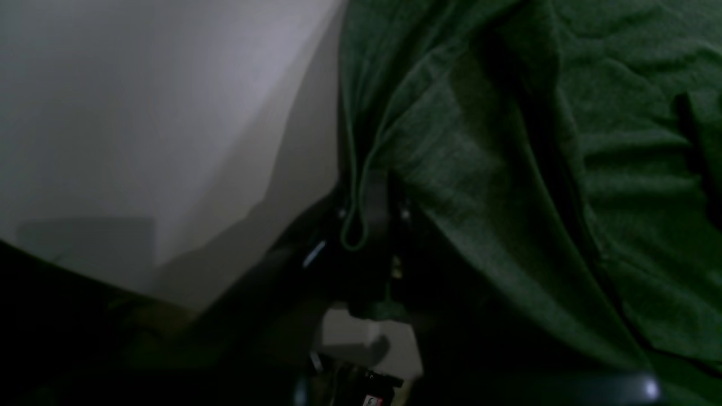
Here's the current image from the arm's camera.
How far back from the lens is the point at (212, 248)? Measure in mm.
I'd estimate 129 millimeters.
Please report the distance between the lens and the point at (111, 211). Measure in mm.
It's 119 millimeters away.
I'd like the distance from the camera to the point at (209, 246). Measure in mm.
The point at (209, 246) sits about 128 millimeters away.
